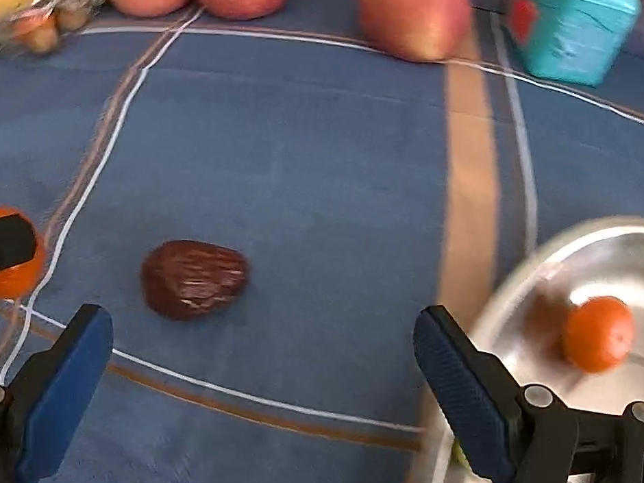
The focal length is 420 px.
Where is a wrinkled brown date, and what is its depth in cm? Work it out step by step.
Position in the image: (187, 279)
Endpoints: (142, 280), (247, 280)
Span in the image = 247 - 142 = 105 px
Physical span ≈ 4.4 cm
Distance from the camera = focal length * physical span / span in the image = 420 * 4.4 / 105 = 17.6 cm
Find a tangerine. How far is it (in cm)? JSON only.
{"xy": [598, 331], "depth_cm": 12.5}
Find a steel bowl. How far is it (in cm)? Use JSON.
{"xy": [605, 249], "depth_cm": 14.4}
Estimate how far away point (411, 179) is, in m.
0.200
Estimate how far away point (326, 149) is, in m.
0.216
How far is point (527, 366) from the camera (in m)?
0.145
